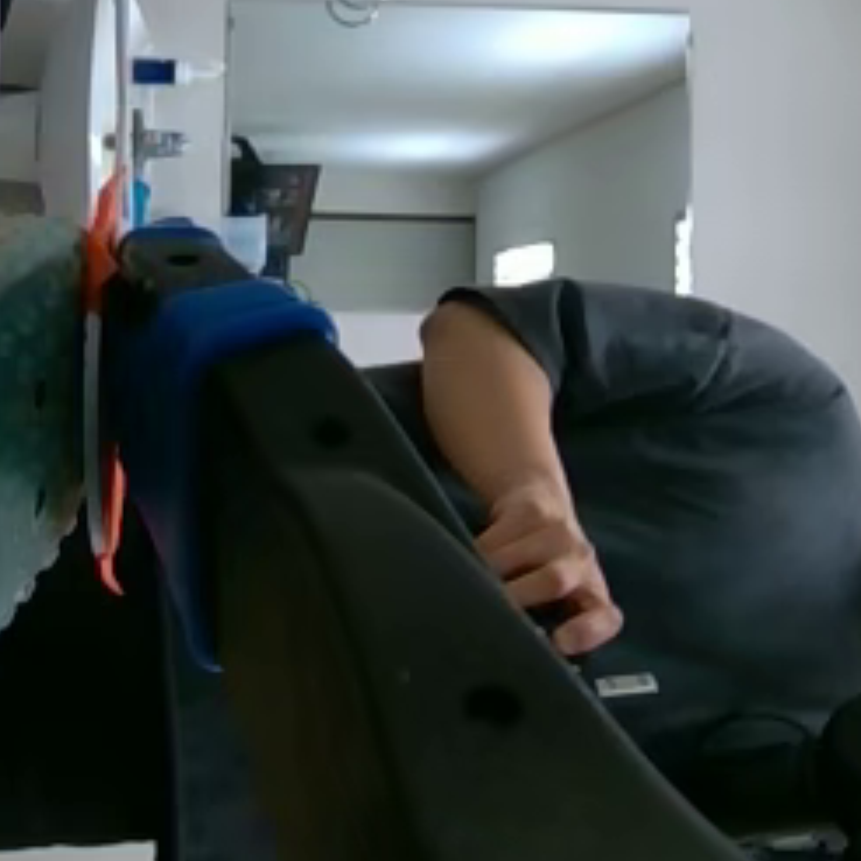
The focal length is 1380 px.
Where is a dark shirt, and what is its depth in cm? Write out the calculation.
Position in the image: (740, 505)
Edges: (636, 288), (787, 721)
Span in the image = sqrt((787 - 636)^2 + (721 - 288)^2) = 459 px
Actual span: about 35.5 cm
Distance = focal length * actual span / span in the image = 1380 * 35.5 / 459 = 106.7 cm
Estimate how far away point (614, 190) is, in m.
2.919
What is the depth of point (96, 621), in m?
1.060
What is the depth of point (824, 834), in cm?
96.2
